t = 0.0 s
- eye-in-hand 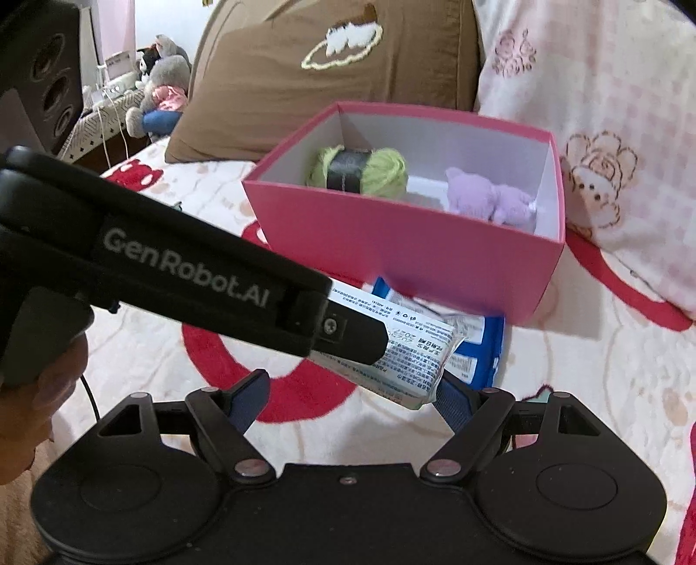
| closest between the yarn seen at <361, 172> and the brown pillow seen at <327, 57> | yarn |
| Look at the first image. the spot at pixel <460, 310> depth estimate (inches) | 10.9 |
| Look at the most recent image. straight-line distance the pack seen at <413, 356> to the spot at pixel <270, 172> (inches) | 10.2 |
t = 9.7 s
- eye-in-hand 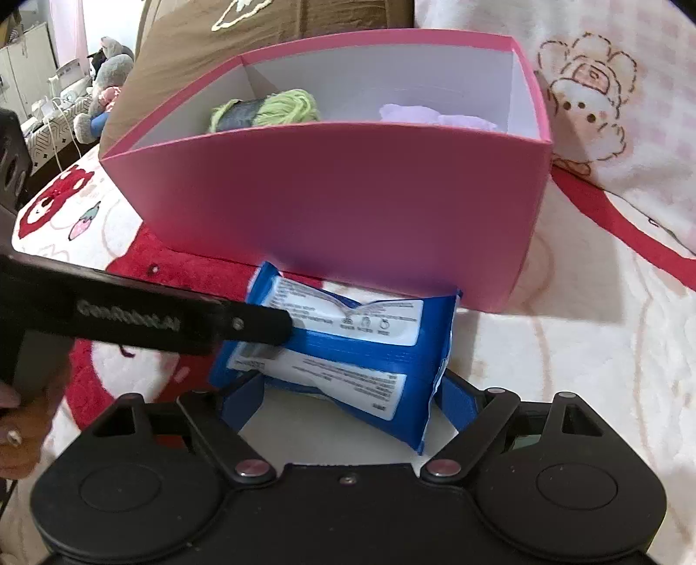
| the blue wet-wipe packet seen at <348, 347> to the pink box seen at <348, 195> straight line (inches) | 2.6 |
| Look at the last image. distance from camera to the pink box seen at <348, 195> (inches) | 5.1 |
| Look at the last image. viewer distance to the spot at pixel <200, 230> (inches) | 7.9 |
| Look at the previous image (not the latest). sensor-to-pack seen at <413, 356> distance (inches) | 4.8 |
